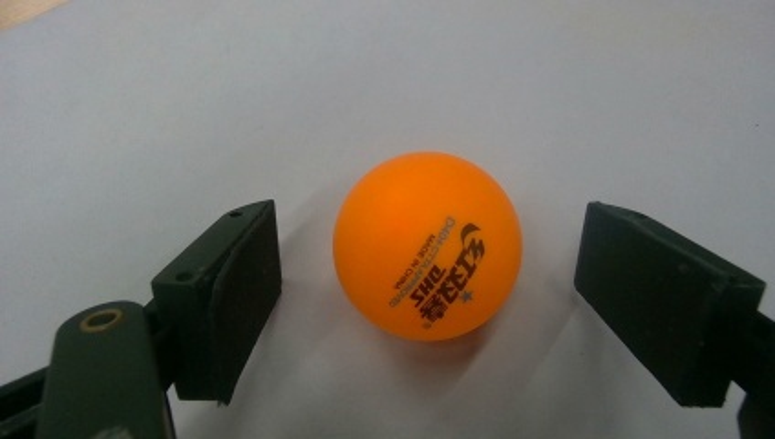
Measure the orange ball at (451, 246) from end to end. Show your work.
Real size ≈ 3.7 cm
Endpoints: (333, 246), (521, 246)
Size in the image = 521 − 333 = 188 px
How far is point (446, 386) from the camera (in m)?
0.093
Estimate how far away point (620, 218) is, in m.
0.078
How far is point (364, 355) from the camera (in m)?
0.096
